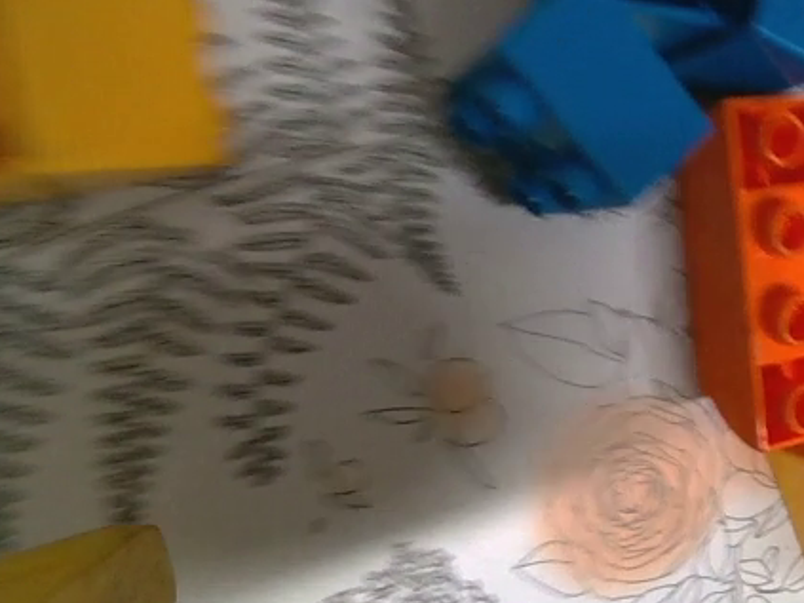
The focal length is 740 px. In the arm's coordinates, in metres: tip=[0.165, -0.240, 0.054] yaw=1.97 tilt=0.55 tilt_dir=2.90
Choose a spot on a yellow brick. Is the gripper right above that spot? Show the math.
Yellow brick: pixel (50, 63)
Spot straight below the gripper: (433, 470)
Gap right in the picture: about -0.054 m
Gap up in the picture: about 0.061 m
Picture right, in the arm's axes = (cos(yaw), sin(yaw)) = (cos(1.97), sin(1.97)) = (-0.389, 0.921)
Picture up, in the arm's axes = (-sin(yaw), cos(yaw)) = (-0.921, -0.389)
Move = gap right * picture right + gap up * picture up = -0.054 * (-0.389, 0.921) + 0.061 * (-0.921, -0.389) = (-0.035, -0.073) m
Goal = tip + move = (0.165, -0.240) + (-0.035, -0.073) = (0.130, -0.313) m
Length of the move = sqrt((-0.035)^2 + (-0.073)^2) = 0.081 m
Lined up (within 0.02 m)? 0.081 >= 0.02, so no
